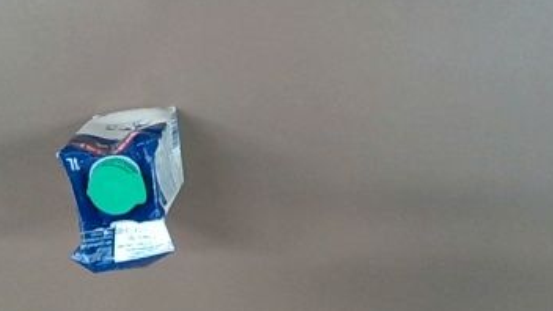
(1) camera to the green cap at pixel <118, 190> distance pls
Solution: 0.350 m
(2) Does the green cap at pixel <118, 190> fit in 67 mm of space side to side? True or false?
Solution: true
